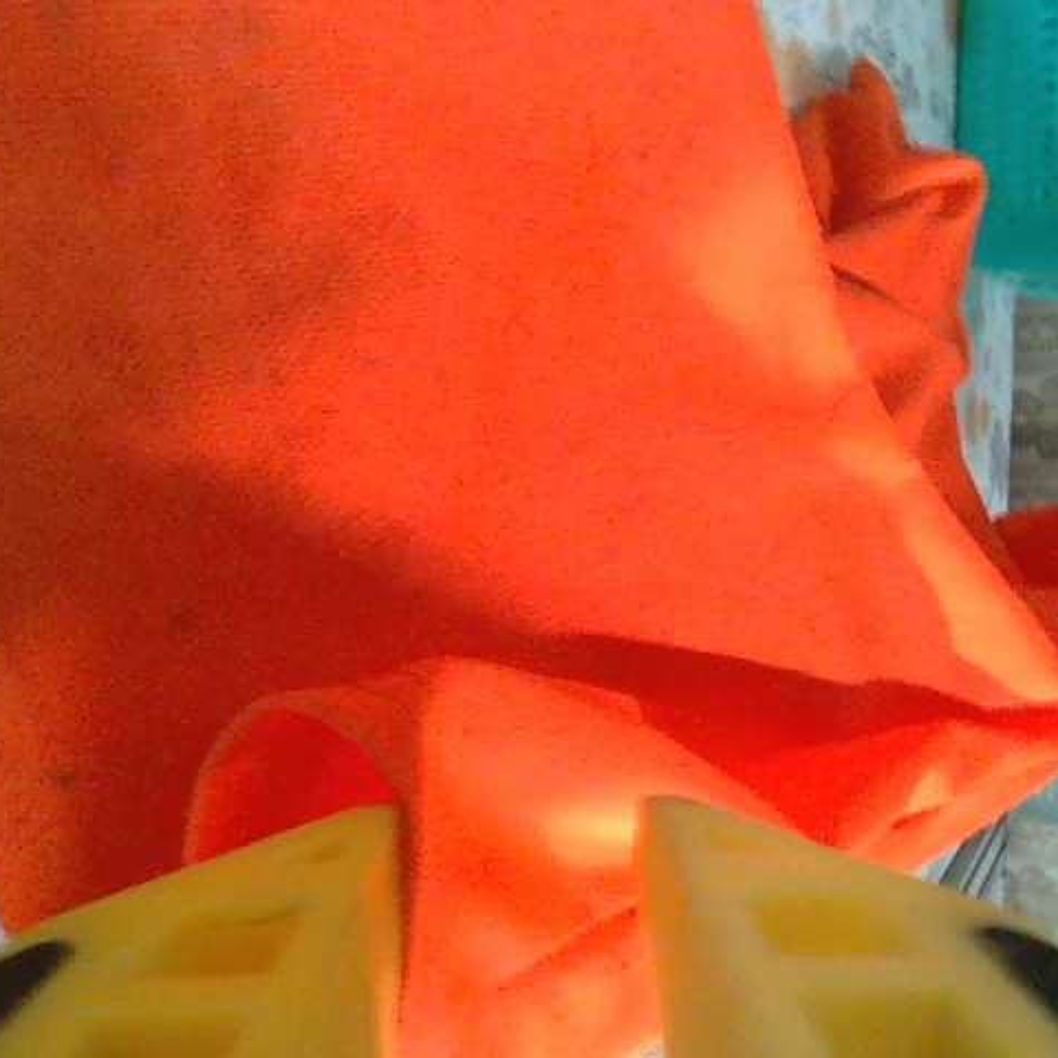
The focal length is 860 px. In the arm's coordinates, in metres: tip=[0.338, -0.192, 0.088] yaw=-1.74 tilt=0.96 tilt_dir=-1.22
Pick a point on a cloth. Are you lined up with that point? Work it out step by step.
Cloth: at (265, 353)
Spot straight below the gripper: (205, 748)
Error right in the image ≈ 0.010 m
Error up in the image ≈ 0.063 m
Image right, in the arm's axes = (cos(yaw), sin(yaw)) = (cos(-1.74), sin(-1.74)) = (-0.168, -0.986)
Image up, in the arm's axes = (-sin(yaw), cos(yaw)) = (0.986, -0.168)
Move = error right · image right + error up · image up = 0.010 · (-0.168, -0.986) + 0.063 · (0.986, -0.168) = (0.060, -0.020) m
Target = tip + move = (0.338, -0.192) + (0.060, -0.020) = (0.398, -0.212) m
Length of the move = √(0.060² + (-0.020)²) = 0.063 m
Lined up (within 0.02 m)? 0.063 ≥ 0.02, so no
